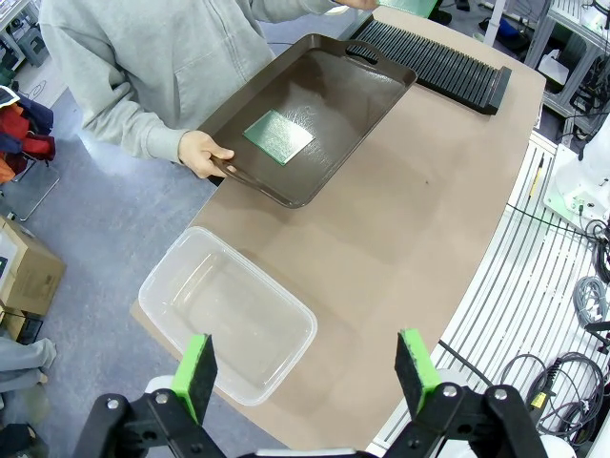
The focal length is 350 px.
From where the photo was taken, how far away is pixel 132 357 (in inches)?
60.49

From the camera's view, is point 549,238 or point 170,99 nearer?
point 170,99

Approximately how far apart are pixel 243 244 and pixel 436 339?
1.472 feet

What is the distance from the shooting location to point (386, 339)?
2.092 feet

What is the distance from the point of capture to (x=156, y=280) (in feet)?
2.124

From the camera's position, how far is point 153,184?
1.866 meters

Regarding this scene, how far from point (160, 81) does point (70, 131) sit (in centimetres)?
226.3

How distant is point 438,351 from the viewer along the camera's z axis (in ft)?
2.324

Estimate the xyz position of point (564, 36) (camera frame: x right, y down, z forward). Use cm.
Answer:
(175.4, -132.9, 155.8)

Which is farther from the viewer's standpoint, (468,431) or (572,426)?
(572,426)

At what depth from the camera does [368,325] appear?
651mm

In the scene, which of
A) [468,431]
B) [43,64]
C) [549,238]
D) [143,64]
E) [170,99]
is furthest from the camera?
[43,64]

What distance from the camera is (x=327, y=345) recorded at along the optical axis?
648 millimetres

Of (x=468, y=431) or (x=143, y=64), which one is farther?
(x=143, y=64)

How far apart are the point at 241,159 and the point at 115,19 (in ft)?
1.208

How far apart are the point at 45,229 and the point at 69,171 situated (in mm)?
452

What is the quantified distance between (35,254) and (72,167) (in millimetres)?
808

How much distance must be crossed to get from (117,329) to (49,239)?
2.968ft

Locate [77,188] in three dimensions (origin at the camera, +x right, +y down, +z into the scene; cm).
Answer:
(-154.8, -30.3, 196.4)

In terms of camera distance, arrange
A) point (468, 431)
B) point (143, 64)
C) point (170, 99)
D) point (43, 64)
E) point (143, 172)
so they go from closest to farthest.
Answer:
point (468, 431)
point (143, 64)
point (170, 99)
point (143, 172)
point (43, 64)

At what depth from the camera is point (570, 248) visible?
0.761m

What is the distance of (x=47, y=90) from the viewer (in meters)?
2.427

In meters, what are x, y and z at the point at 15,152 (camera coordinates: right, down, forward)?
(-1.871, -0.522, 1.601)
